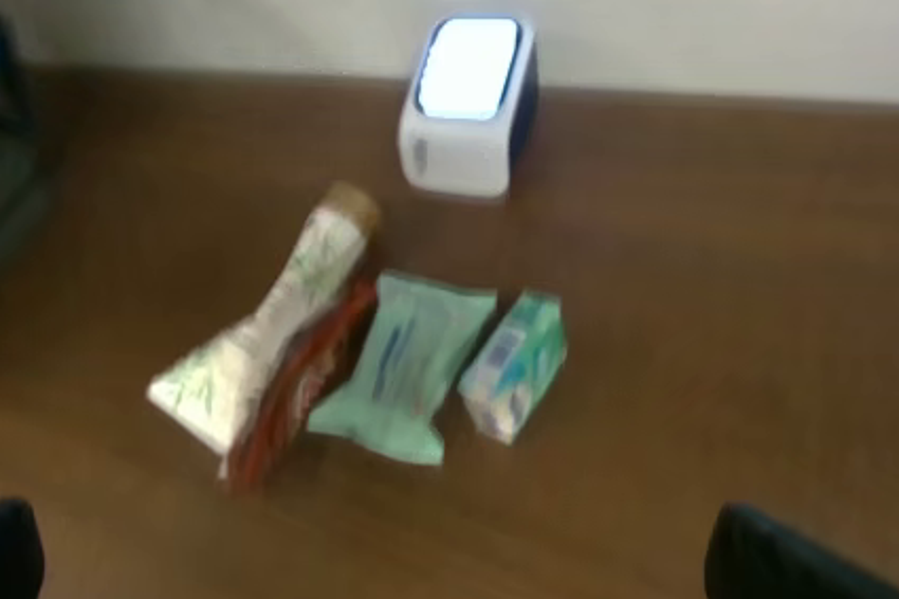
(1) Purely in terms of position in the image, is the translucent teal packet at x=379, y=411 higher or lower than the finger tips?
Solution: The translucent teal packet at x=379, y=411 is higher in the image.
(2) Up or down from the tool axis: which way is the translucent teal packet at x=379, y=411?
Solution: You'd move down.
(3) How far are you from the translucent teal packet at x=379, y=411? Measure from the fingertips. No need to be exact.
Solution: That's about 315mm.
